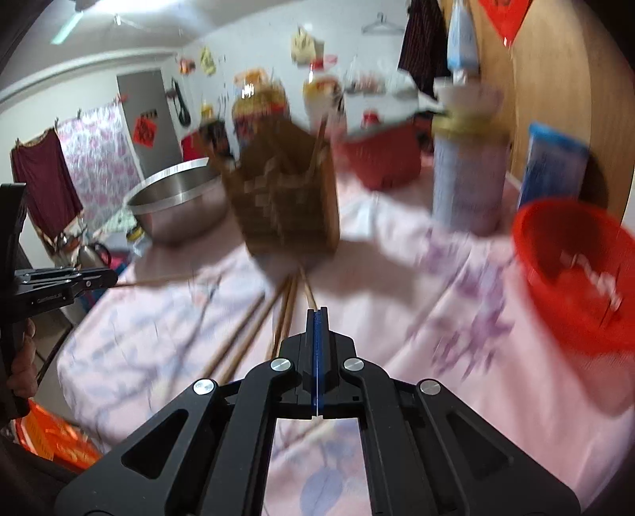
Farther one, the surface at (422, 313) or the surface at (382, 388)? surface at (422, 313)
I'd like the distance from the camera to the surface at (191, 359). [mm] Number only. 232
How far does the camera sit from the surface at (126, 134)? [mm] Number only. 1810
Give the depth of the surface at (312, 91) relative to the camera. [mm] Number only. 500
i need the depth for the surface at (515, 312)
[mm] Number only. 195
